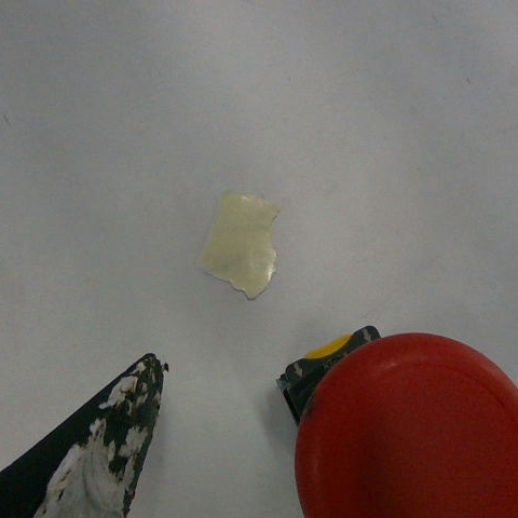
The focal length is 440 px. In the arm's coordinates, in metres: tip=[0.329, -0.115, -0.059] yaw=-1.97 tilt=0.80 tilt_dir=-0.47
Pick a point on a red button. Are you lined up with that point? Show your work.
Red button: pixel (422, 431)
Where the gripper would land if lowered vertically: (345, 364)
Offset right in the picture ≈ 0.007 m
Offset up in the picture ≈ -0.011 m
Picture right, in the arm's axes = (cos(yaw), sin(yaw)) = (cos(-1.97), sin(-1.97)) = (-0.389, -0.921)
Picture up, in the arm's axes = (-sin(yaw), cos(yaw)) = (0.921, -0.389)
Move = offset right × picture right + offset up × picture up = 0.007 × (-0.389, -0.921) + (-0.011) × (0.921, -0.389) = (-0.013, -0.002) m
Goal = tip + move = (0.329, -0.115) + (-0.013, -0.002) = (0.316, -0.117) m
Distance to move = √((-0.013)² + (-0.002)²) = 0.013 m
Lined up (within 0.02 m)? 0.013 < 0.02, so yes
